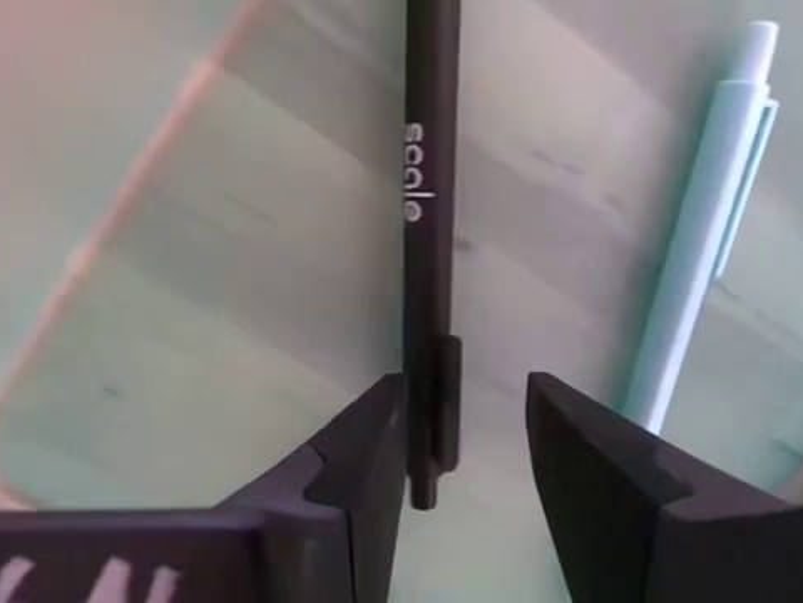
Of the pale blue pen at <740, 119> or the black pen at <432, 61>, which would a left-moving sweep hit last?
the black pen
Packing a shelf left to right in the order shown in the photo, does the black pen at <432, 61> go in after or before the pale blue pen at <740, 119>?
before
